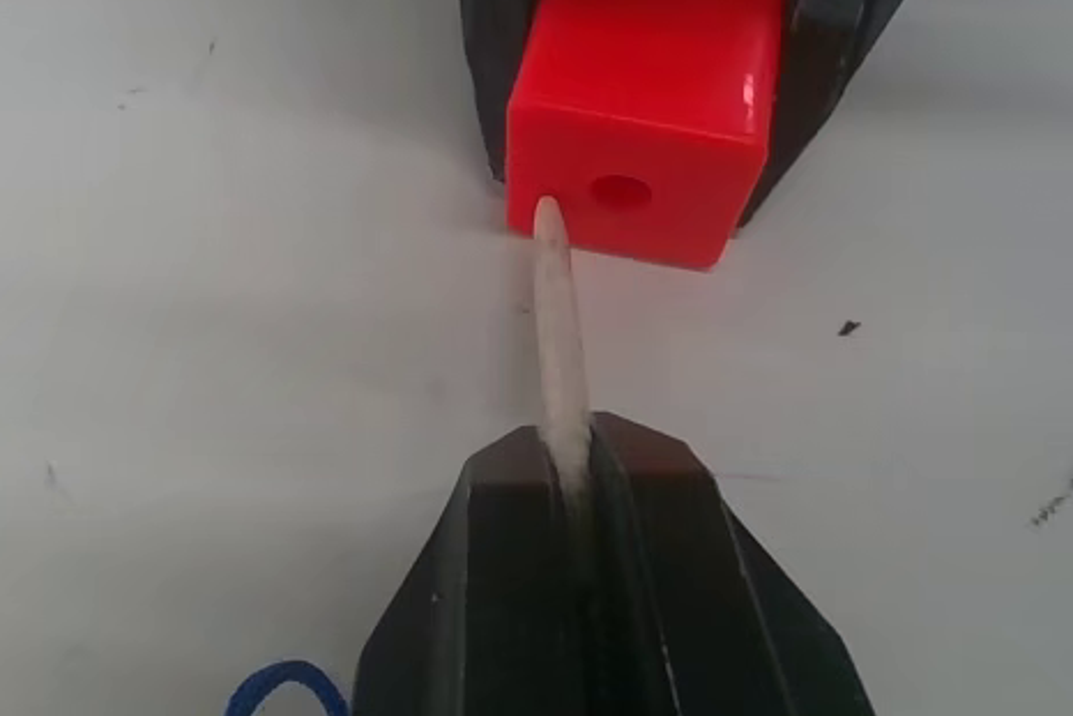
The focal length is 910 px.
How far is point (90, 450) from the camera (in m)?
0.119
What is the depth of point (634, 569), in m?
0.068
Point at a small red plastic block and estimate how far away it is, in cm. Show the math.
Position in the image: (648, 81)
Edges: (519, 74), (769, 117)
Size in pixels = √((769 - 519)² + (117 - 74)²) = 254 px
Physical size ≈ 2.8 cm
Depth = focal length × physical size / size in pixels = 910 × 2.8 / 254 = 10.0 cm
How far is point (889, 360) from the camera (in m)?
0.119
